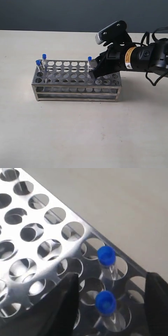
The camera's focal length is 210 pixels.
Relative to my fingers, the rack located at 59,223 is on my left.
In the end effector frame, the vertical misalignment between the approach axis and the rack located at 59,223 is 9 mm up.
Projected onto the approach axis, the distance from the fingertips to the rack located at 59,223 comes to 90 mm.
